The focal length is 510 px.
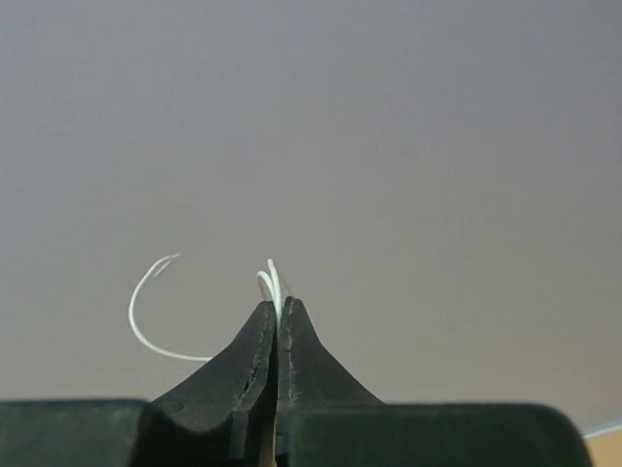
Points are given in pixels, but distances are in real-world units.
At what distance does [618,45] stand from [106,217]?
40.8cm

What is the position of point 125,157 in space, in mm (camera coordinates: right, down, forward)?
(-148, -60, 398)

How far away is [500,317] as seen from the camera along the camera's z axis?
438 mm

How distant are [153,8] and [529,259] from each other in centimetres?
34.7

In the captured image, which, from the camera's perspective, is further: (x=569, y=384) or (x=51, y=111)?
(x=569, y=384)

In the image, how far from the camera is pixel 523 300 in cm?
43.1

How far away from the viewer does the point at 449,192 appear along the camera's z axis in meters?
0.398

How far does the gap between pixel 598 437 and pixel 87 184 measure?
0.521 m

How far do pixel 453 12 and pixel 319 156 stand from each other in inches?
5.37

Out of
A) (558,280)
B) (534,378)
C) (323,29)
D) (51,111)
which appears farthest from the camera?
(534,378)

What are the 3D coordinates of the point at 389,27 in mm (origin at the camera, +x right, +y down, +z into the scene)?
(55, -144, 356)

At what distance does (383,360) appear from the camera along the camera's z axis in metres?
0.461

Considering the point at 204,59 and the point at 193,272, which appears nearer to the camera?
the point at 204,59

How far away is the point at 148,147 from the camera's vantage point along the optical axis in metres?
0.394

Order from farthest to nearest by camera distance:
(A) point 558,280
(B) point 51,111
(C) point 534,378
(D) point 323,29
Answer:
(C) point 534,378
(A) point 558,280
(B) point 51,111
(D) point 323,29

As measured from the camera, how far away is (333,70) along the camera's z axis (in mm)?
368

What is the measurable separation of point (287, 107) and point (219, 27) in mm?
73

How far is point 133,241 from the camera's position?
0.428 m

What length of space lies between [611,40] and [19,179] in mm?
459

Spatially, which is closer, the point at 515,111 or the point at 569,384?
the point at 515,111

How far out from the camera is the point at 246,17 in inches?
13.99

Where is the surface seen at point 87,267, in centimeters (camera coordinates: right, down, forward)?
(-19.8, 3.0, 43.9)

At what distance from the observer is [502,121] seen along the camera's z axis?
376 mm
